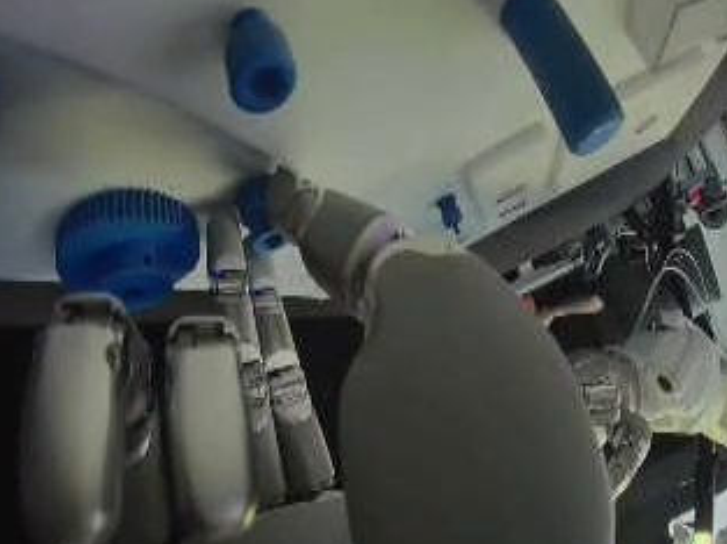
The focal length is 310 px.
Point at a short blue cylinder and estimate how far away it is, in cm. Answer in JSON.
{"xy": [263, 59], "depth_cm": 5.0}
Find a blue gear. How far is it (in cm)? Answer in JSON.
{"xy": [128, 240], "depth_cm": 9.7}
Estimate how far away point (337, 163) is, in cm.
12.4
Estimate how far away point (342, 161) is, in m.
0.12
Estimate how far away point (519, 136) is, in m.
0.14
